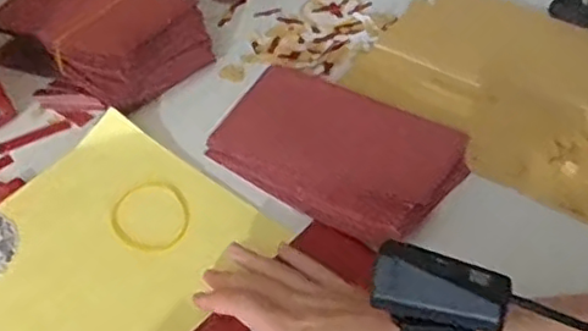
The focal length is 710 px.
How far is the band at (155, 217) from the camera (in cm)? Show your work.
Opposite edges: (110, 217), (189, 217)
Actual size ~ 5.8 cm
Apparent size = 189 - 110 = 79 px
Distance from the camera = focal length * actual size / apparent size = 710 * 5.8 / 79 = 52.1 cm
